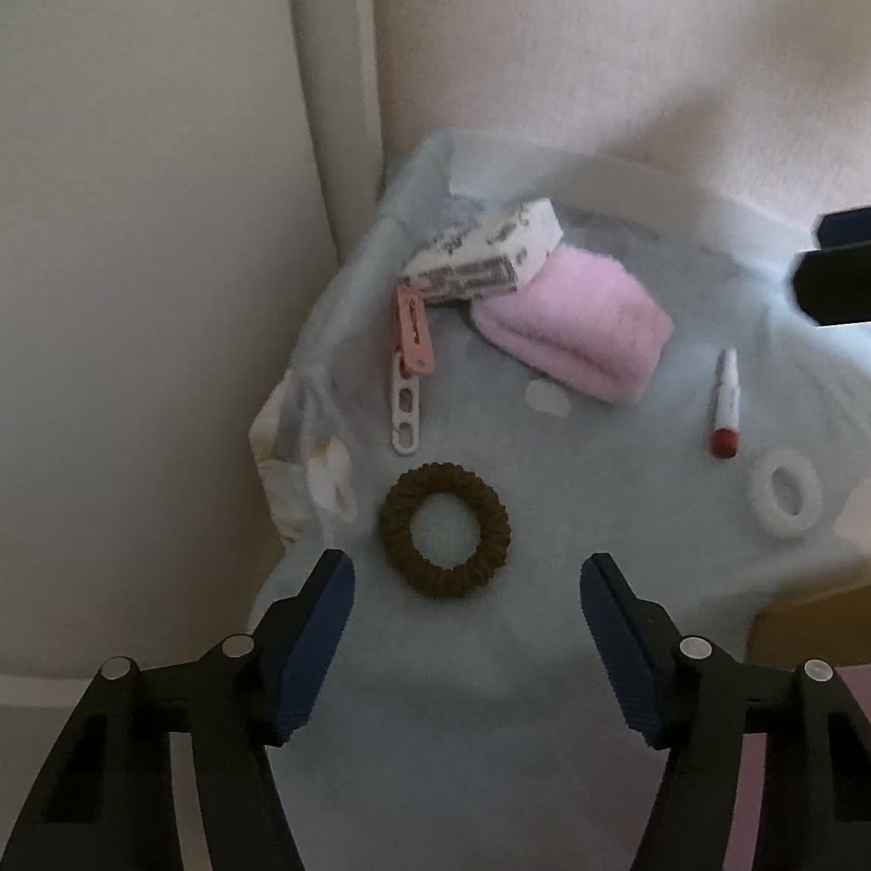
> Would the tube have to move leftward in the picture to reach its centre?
yes
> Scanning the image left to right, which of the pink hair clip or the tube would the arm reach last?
the tube
